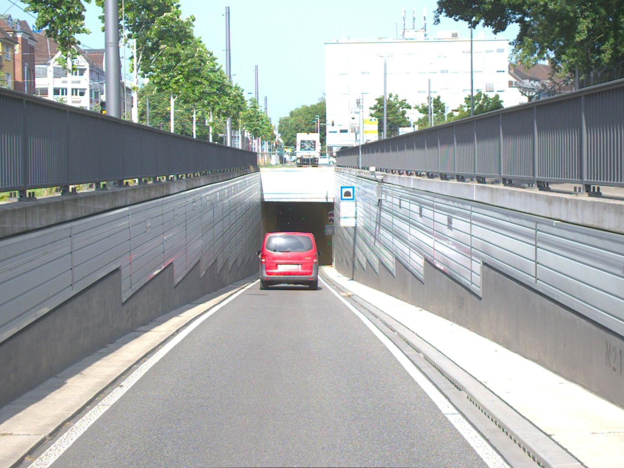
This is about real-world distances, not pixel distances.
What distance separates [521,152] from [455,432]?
7.61 meters

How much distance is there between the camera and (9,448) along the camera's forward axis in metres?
8.81

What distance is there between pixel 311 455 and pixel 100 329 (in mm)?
6709

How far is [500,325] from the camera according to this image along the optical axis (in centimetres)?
1725

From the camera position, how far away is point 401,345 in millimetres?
17783

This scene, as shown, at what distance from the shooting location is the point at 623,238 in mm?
10942

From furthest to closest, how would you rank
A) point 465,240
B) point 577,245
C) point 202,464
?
point 465,240 → point 577,245 → point 202,464

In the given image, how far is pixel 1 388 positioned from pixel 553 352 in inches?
237

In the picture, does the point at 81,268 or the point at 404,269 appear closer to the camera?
the point at 81,268

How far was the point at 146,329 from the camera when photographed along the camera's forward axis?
19.4 metres

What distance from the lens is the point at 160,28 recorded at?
33.8 metres

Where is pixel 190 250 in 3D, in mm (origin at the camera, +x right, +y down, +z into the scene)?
(-2457, 334, 26899)

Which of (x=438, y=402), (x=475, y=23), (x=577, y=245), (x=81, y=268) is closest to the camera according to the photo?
(x=438, y=402)

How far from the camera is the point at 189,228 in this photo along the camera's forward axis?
87.9 ft

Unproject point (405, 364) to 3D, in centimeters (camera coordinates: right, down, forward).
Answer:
(106, 147, 1519)

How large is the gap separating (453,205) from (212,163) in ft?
49.9

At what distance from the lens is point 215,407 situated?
1118cm

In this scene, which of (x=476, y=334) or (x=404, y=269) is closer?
(x=476, y=334)

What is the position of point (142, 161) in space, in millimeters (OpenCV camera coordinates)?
(-2693, -1146, 21172)

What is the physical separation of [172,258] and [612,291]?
43.9 feet

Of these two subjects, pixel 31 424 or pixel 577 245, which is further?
pixel 577 245

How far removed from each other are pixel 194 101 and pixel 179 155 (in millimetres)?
26583

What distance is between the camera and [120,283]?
16904mm
